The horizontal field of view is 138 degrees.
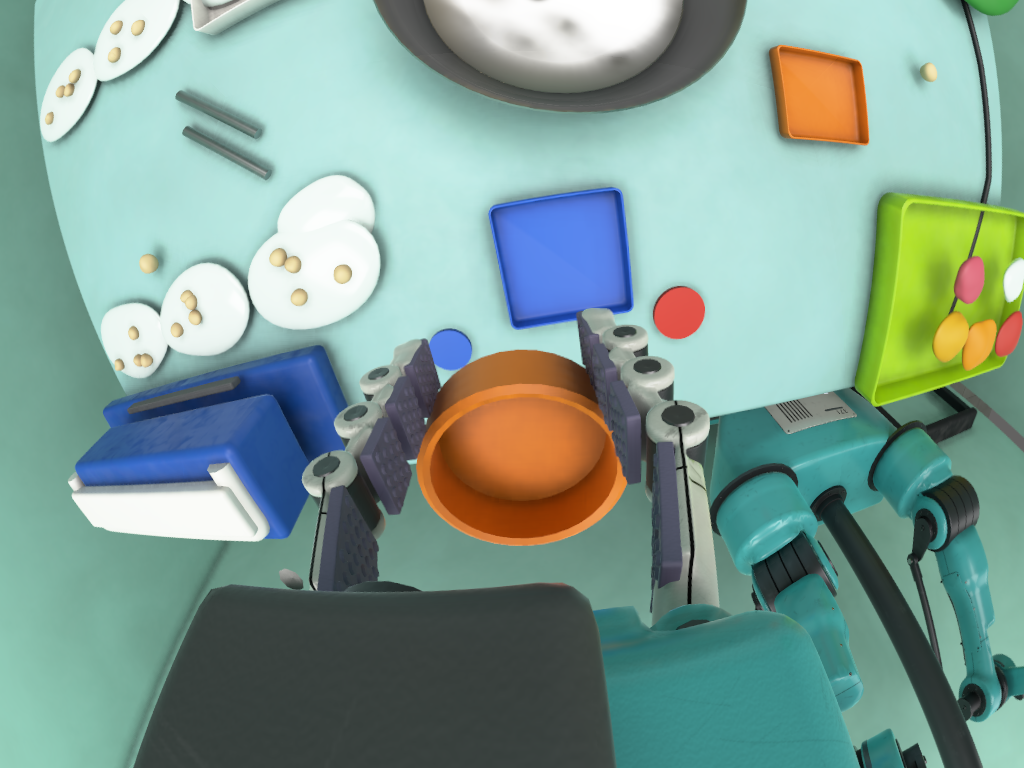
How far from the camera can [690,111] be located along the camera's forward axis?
415 mm

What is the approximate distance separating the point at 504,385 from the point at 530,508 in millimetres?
77

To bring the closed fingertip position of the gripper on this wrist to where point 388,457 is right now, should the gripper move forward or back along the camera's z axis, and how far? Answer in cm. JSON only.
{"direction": "back", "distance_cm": 3.9}

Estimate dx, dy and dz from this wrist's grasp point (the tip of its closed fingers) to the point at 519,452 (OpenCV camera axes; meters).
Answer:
(0.006, 0.033, 0.027)

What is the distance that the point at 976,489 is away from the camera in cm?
73.8

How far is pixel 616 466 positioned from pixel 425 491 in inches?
2.87

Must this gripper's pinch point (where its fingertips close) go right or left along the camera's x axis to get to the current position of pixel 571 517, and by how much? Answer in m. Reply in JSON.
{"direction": "right", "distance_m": 0.028}

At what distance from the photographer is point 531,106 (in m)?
0.326

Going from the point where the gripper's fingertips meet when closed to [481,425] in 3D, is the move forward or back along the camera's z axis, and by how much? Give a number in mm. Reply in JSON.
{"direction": "forward", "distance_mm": 21}

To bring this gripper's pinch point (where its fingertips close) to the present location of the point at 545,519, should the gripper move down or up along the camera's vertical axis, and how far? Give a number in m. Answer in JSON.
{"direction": "down", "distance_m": 0.064}

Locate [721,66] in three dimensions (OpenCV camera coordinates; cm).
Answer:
(26.2, -39.7, 38.0)

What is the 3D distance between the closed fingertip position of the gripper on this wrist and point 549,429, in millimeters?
36

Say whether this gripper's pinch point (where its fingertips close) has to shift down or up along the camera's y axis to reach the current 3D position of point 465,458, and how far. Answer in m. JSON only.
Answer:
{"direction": "down", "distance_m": 0.036}

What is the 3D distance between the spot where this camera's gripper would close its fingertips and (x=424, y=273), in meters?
0.416

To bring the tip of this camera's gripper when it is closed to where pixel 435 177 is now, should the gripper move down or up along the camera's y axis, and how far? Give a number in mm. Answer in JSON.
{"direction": "up", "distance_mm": 245}

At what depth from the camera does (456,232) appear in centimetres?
50.0

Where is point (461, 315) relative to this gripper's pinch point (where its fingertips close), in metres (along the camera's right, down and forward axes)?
(-0.065, -0.087, 0.406)

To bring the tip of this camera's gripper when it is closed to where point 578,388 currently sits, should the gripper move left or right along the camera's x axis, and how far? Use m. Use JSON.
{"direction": "right", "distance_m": 0.025}

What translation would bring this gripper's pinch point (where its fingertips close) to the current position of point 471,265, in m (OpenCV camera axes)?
(-0.049, -0.146, 0.372)

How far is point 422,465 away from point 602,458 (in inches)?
2.97
